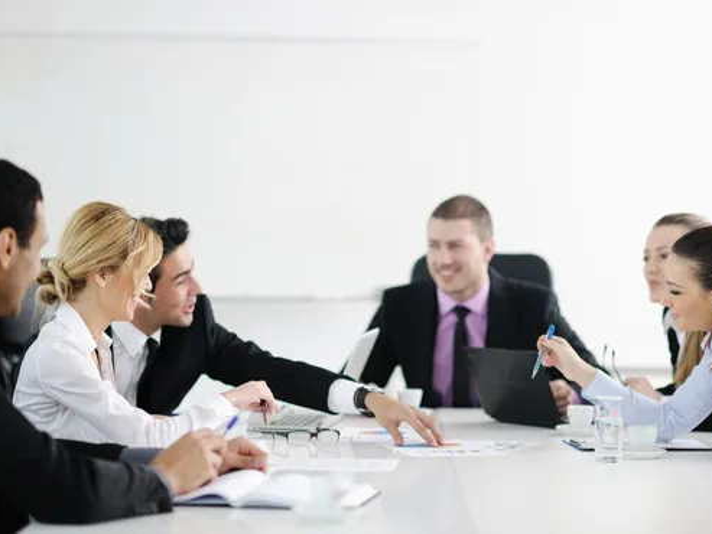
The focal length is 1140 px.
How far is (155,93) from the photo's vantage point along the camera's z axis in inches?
208

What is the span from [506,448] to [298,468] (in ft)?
1.95

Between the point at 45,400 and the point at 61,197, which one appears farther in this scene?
the point at 61,197

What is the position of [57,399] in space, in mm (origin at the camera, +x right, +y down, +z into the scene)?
(-632, 279, 2429)

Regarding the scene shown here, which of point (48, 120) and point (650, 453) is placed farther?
point (48, 120)

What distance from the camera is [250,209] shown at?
529cm

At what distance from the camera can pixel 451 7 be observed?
17.2 feet

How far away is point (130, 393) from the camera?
327 cm

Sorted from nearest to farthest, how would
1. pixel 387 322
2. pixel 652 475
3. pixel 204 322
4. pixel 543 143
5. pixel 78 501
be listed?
1. pixel 78 501
2. pixel 652 475
3. pixel 204 322
4. pixel 387 322
5. pixel 543 143

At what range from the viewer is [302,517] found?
1.77 meters

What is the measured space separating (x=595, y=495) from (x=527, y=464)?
1.32 feet

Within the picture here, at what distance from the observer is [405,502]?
1.97 metres

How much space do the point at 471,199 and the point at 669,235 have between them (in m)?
0.76

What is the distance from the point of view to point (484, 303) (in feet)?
13.4

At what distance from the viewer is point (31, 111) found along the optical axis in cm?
530

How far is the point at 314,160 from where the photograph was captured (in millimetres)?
5271

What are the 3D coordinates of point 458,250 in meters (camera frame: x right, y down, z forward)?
(0.37, -0.06, 4.06)

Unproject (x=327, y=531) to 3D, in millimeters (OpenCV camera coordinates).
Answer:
(-43, 397, 1710)

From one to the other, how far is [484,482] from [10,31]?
12.7ft

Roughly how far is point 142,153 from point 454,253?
1885mm

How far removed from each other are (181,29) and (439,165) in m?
1.35

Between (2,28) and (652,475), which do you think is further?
(2,28)

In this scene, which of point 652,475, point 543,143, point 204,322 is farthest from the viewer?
point 543,143
